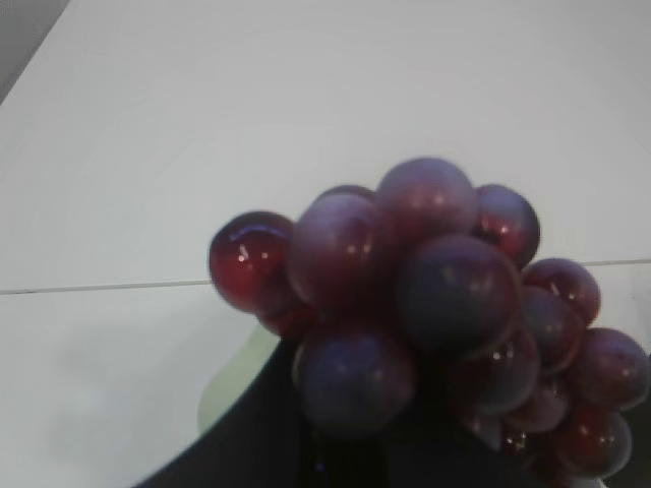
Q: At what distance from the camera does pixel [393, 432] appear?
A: roughly 2.9 inches
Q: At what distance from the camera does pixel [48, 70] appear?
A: roughly 26.1 inches
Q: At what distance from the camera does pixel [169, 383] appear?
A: roughly 14.5 inches
